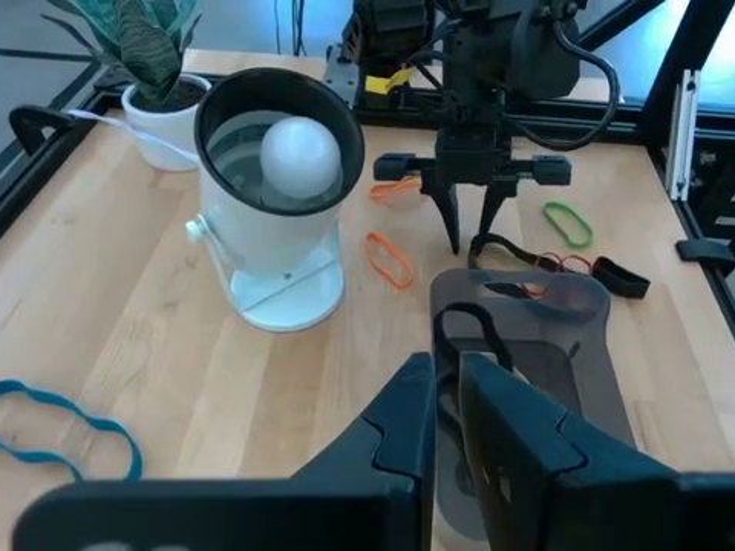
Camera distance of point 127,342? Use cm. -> Depth: 43.4 cm.
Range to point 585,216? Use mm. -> I'd say 549 mm.
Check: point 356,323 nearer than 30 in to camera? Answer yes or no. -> yes
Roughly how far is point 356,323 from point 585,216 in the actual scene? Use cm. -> Around 29.8 cm, point to point.
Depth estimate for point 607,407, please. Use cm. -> Close to 35.2 cm.
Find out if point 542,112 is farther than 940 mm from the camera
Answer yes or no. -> no
